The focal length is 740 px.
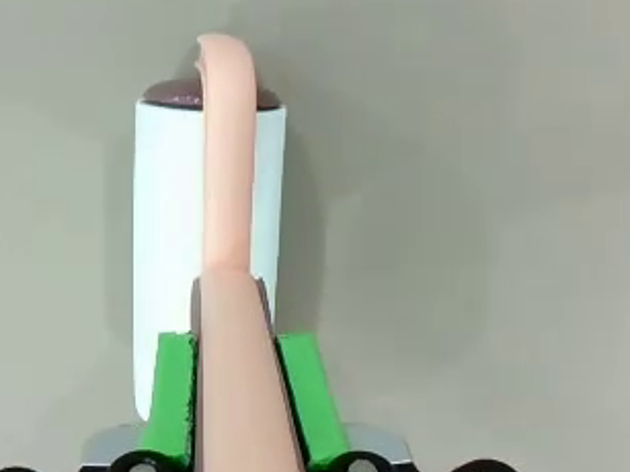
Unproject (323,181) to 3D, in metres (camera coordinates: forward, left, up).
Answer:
(0.238, -0.003, 0.017)

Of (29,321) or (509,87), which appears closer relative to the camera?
(509,87)

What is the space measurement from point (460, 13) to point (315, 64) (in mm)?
48

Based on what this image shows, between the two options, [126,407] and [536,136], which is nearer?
[536,136]

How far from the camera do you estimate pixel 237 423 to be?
0.380 feet

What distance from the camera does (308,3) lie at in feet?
0.723

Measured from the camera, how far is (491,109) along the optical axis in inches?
8.94

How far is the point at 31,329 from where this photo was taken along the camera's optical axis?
262 mm

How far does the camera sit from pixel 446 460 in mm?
268

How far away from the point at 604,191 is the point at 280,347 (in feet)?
0.465

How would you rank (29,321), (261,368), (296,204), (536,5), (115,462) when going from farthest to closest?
1. (29,321)
2. (296,204)
3. (536,5)
4. (261,368)
5. (115,462)

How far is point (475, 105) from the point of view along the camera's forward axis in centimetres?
22.7

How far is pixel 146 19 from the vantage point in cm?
22.5

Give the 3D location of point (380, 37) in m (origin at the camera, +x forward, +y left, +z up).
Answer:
(0.223, -0.021, 0.061)

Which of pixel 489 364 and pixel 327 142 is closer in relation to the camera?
pixel 327 142

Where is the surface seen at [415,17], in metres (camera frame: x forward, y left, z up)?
(0.220, -0.031, 0.066)

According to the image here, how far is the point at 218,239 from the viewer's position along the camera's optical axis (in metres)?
0.165

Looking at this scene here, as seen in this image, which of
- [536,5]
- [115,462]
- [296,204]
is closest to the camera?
[115,462]

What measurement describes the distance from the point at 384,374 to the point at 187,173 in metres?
0.113

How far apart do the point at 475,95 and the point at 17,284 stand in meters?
0.173

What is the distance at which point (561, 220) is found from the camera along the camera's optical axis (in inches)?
9.32

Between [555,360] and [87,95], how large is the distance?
185 mm

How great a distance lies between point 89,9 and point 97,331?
0.374 feet
